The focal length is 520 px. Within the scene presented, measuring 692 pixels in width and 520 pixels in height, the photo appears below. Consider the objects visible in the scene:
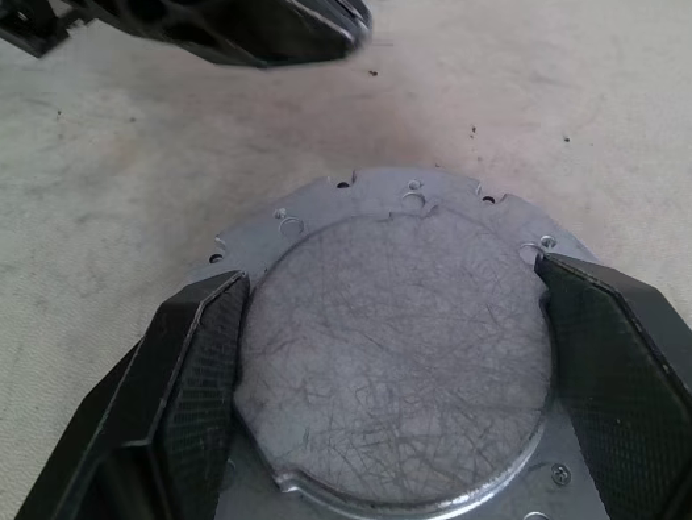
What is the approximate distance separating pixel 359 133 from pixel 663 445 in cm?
13.2

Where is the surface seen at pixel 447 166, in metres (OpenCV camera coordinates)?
(0.032, -0.030, 0.164)

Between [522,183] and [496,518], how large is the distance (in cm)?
10.8

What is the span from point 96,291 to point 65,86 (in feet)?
0.306

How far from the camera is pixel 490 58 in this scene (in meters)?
0.193

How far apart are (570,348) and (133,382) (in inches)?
2.62

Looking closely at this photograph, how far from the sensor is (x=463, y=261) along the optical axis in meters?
0.097

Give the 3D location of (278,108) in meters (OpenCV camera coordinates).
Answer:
(-0.024, -0.053, 0.180)

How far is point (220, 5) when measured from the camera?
78 millimetres

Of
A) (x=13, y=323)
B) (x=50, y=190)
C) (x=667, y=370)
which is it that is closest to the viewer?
(x=667, y=370)

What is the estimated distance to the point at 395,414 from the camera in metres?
0.082

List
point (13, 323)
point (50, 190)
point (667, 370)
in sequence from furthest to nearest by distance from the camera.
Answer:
1. point (50, 190)
2. point (13, 323)
3. point (667, 370)

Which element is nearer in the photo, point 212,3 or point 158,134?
point 212,3

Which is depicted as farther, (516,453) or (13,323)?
(13,323)

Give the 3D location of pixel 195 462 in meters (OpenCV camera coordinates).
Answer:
(-0.020, 0.026, 0.068)

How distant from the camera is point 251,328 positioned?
0.299 ft

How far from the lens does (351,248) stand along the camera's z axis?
3.91 inches

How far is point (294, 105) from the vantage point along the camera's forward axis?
18.1cm

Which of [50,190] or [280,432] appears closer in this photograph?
[280,432]

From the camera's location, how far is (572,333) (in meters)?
0.086

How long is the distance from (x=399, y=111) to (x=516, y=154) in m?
0.042

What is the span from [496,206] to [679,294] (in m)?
0.066

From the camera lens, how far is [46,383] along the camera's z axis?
127 mm
